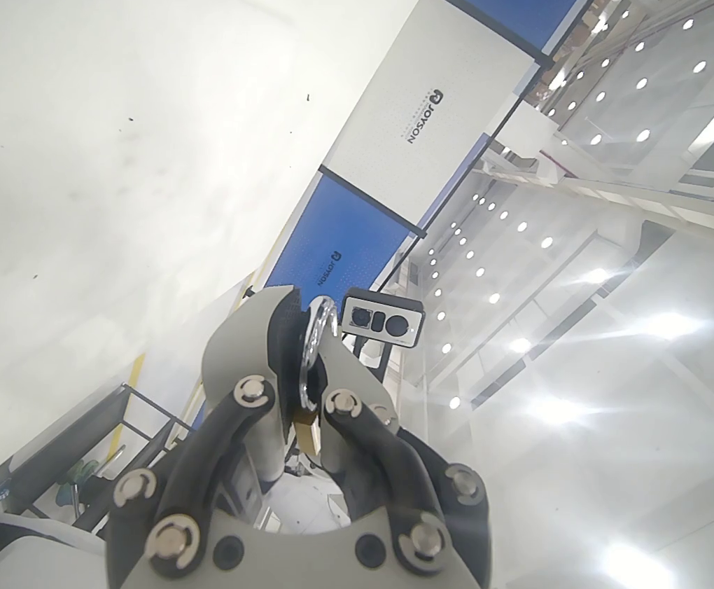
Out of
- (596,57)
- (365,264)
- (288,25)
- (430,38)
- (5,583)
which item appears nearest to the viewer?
(288,25)

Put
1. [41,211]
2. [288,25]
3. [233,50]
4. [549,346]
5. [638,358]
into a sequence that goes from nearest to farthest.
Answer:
[41,211]
[233,50]
[288,25]
[638,358]
[549,346]

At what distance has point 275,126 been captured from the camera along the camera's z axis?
1.041 feet

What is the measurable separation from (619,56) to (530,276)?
4.17 m

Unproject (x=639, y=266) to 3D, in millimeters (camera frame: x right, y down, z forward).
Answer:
(3926, -384, 5022)

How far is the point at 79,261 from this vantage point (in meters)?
0.17

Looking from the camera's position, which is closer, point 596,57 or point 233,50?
point 233,50

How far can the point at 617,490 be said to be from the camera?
13.852 feet

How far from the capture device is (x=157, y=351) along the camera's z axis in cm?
220.5

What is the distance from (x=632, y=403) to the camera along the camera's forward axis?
4473 millimetres

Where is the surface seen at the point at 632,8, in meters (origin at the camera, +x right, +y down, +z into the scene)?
(4.488, -4.647, 5.673)

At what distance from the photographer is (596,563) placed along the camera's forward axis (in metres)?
4.04

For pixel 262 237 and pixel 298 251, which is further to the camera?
pixel 298 251

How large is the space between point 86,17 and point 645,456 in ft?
19.09

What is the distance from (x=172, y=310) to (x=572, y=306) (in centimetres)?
626.5

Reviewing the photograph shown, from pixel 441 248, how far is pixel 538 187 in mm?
2196

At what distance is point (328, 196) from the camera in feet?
10.15

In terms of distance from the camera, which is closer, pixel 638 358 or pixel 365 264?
pixel 365 264

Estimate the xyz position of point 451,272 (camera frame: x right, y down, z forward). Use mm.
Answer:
(2084, -471, 7867)

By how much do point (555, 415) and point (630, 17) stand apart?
6.60 m

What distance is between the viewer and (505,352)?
19.821 ft

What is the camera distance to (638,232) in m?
5.20

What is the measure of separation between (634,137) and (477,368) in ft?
14.02
